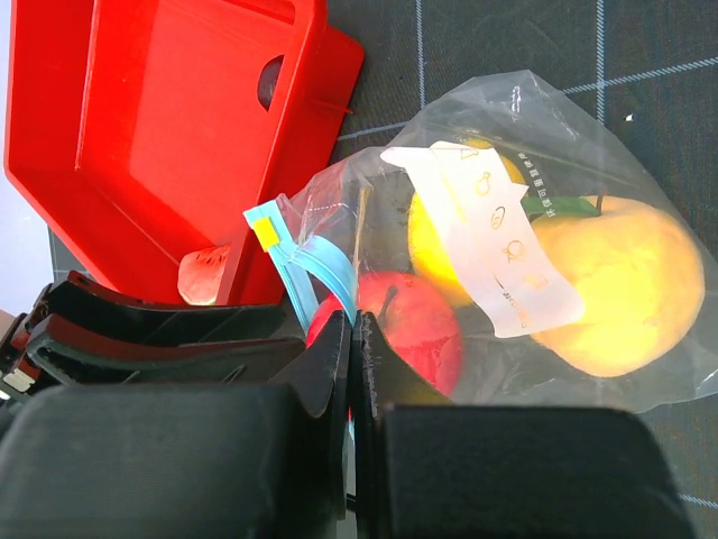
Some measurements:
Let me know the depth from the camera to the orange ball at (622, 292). 179 mm
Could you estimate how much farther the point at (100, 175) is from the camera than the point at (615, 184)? 333 mm
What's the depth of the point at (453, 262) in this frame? 177 mm
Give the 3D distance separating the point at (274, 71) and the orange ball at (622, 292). 239 mm
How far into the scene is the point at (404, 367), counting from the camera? 96 mm
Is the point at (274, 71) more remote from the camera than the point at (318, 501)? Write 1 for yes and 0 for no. 1
